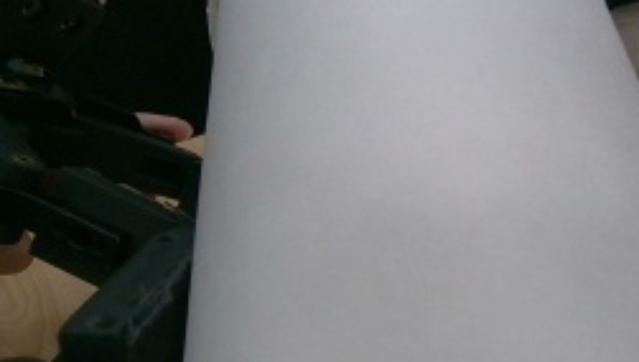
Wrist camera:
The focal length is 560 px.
How far off is the spot at pixel [258, 16] from whoever took this picture? In inches, please.

3.2

How far is the spot at pixel [571, 11] from where the picture was taken? In inches, please.

2.8

For the spot at pixel [286, 266] and the spot at pixel [64, 276], which is farther from the camera?

spot at pixel [64, 276]

In the actual world, the spot at pixel [571, 11] is how far from the spot at pixel [258, 16]? In inches, please.

1.7

